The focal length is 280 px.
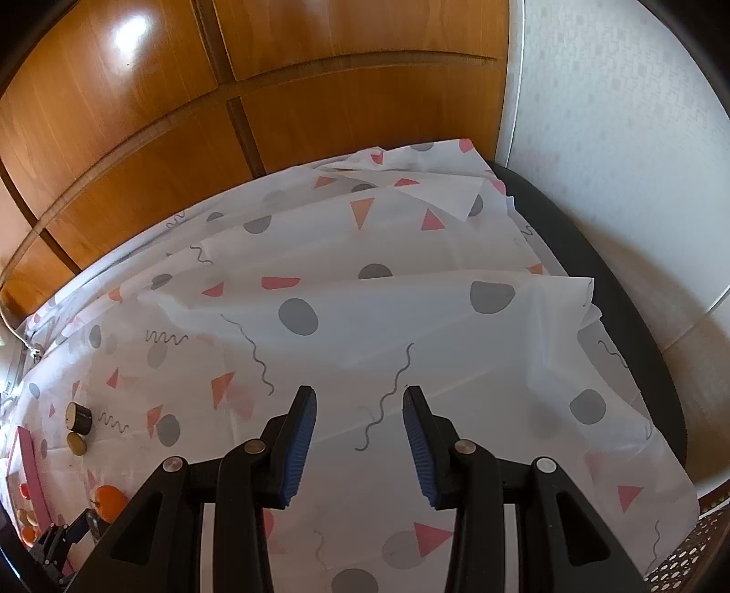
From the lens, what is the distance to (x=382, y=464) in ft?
0.556

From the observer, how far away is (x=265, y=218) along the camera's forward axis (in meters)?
0.258

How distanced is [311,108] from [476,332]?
1.044 feet

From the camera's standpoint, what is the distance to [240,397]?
0.668ft

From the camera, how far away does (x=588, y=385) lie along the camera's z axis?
5.57 inches

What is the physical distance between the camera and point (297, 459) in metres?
0.083

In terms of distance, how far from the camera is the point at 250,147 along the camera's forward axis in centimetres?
29.3

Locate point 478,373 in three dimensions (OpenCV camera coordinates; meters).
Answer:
(0.087, 0.040, 0.190)

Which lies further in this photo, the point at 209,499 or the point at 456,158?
the point at 456,158

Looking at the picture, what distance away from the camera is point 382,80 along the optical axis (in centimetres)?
26.0

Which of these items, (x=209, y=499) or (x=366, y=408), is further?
(x=366, y=408)

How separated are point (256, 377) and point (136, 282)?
205 millimetres

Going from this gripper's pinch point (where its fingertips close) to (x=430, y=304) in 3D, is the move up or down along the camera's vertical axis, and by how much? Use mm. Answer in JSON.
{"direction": "up", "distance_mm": 45}

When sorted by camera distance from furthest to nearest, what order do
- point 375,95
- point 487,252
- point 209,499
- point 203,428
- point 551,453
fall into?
point 375,95 > point 487,252 > point 203,428 > point 551,453 > point 209,499

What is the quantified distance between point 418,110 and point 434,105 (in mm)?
26

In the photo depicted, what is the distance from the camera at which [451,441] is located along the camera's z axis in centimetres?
8.0

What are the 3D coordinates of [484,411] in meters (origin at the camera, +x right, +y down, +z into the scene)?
(0.089, 0.066, 0.177)

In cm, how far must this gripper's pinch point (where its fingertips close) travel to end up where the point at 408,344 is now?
7.5

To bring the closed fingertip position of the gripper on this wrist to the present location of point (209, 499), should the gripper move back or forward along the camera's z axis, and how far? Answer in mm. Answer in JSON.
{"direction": "back", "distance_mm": 67}

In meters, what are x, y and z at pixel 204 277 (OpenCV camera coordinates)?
(-0.161, -0.043, 0.258)

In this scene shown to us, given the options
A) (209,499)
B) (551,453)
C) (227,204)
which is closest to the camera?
(209,499)

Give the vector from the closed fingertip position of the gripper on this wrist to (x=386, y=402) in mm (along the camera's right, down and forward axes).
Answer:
(18, 22, 60)

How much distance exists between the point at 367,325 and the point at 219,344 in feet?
0.455

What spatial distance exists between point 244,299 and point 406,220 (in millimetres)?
172

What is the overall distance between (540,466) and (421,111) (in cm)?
41.6

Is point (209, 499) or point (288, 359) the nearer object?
point (209, 499)

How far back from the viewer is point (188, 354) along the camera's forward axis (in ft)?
0.761
